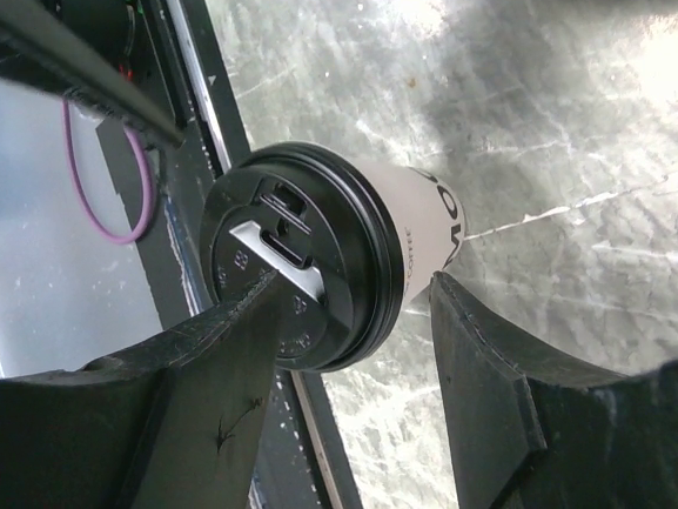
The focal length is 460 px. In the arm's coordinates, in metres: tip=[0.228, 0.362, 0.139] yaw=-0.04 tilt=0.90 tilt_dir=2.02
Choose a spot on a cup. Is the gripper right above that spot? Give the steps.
Cup: pixel (358, 232)
Going straight down, the gripper lands at: (356, 281)
Error right in the picture ≈ -0.001 m
Error up in the picture ≈ 0.016 m
Picture right, in the arm's axes = (cos(yaw), sin(yaw)) = (cos(-0.04), sin(-0.04)) = (0.999, -0.040)
Picture up, in the arm's axes = (-sin(yaw), cos(yaw)) = (0.040, 0.999)
Move = error right × picture right + error up × picture up = -0.001 × (0.999, -0.040) + 0.016 × (0.040, 0.999) = (0.000, 0.016) m
Target = tip + move = (0.228, 0.362) + (0.000, 0.016) = (0.228, 0.378) m
Length of the move = √(0.000² + 0.016²) = 0.016 m
Lined up (within 0.02 m)? 0.016 < 0.02, so yes
